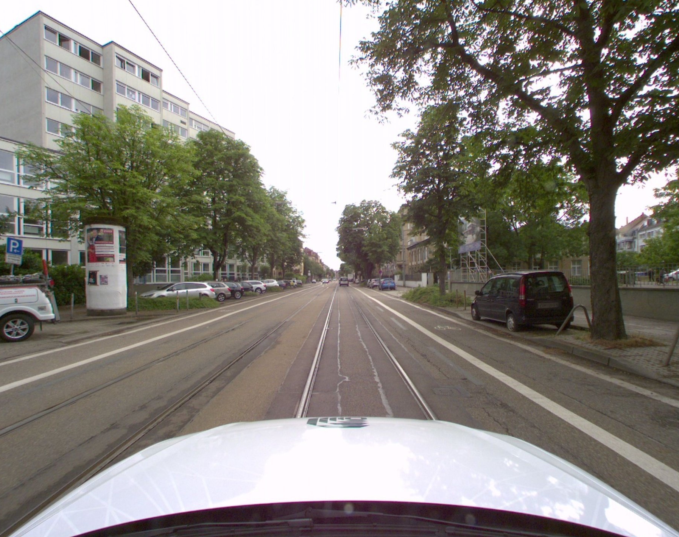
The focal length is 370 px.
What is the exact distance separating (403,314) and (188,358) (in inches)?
394

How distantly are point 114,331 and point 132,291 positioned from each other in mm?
7859

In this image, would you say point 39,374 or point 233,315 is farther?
point 233,315

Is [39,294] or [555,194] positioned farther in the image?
[555,194]

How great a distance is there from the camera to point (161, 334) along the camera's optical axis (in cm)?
1091

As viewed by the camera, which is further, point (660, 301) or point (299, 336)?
point (660, 301)

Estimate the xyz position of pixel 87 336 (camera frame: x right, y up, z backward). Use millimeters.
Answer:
(-7453, -1980, -10647)

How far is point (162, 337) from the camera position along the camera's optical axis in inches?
396

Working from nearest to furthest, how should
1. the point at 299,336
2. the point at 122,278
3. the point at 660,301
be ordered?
the point at 299,336
the point at 660,301
the point at 122,278

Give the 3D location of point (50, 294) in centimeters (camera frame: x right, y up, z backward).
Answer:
(-813, -73, -1012)

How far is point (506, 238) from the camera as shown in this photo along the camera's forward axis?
135 ft

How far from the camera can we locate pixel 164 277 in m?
38.0

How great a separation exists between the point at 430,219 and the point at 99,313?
60.3 feet

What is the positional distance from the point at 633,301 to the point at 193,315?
56.8 ft

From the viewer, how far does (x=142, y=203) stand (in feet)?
58.8

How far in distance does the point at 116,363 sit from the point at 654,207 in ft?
168

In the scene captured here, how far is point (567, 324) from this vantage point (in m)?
10.9

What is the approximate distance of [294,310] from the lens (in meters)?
18.3

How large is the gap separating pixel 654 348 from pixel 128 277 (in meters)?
20.5

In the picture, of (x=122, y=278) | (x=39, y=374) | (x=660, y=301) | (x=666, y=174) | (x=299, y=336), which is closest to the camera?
(x=39, y=374)

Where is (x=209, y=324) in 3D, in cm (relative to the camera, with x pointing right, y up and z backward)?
(-469, -200, -1304)

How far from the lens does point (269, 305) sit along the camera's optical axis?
22.4 metres

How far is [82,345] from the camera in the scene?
9.33m
